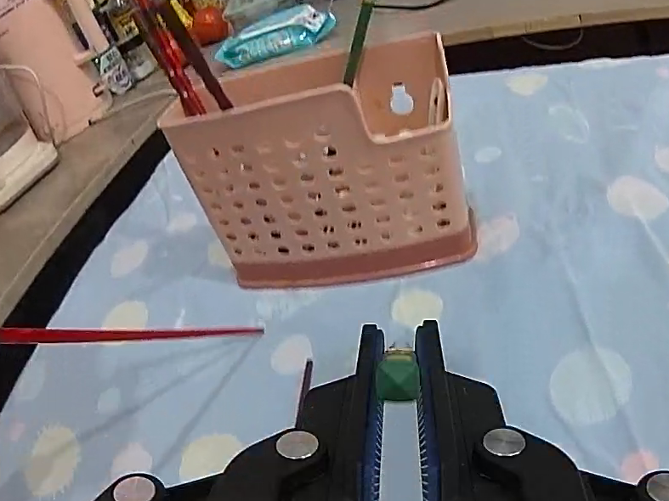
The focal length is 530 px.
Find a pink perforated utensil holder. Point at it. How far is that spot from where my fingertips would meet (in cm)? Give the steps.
Where the fingertips would meet: at (406, 356), depth ≈ 12.9 cm
Pink perforated utensil holder: at (314, 185), depth ≈ 32.7 cm
Forward = object depth - fingertip depth = 32.7 - 12.9 = 19.8 cm
Right of the fingertips ≈ -5.6 cm
Down from the fingertips ≈ -5.3 cm
Straight-line distance = √(forward² + right² + down²) = √(19.8² + (-5.6)² + (-5.3)²) = 21.2 cm
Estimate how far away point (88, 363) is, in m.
0.367
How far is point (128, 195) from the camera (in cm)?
61.0
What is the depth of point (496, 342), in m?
0.299
